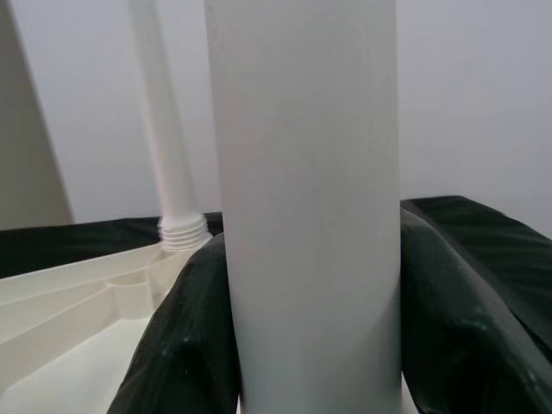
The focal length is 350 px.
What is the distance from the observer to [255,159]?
60 millimetres

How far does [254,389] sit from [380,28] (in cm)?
7.1

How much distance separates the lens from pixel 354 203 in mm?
60

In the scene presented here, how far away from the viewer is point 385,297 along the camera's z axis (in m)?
0.064

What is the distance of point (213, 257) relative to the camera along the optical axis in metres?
0.072

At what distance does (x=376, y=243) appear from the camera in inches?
2.45

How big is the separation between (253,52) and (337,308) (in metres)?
0.046

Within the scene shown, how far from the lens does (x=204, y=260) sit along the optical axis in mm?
72

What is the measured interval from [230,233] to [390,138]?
0.112 ft

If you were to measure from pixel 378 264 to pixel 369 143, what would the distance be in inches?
0.85

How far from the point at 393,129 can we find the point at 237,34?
32 millimetres

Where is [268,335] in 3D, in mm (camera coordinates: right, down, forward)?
(-1, 25, 64)

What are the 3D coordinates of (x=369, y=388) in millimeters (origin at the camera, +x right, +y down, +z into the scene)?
(17, 35, 65)

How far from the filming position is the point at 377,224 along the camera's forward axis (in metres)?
0.062

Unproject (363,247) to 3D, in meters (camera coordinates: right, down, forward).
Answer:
(0.015, 0.008, 0.061)

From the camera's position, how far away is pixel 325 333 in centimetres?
6.1

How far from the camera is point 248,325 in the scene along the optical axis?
0.217 ft

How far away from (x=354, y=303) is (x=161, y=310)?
34 mm
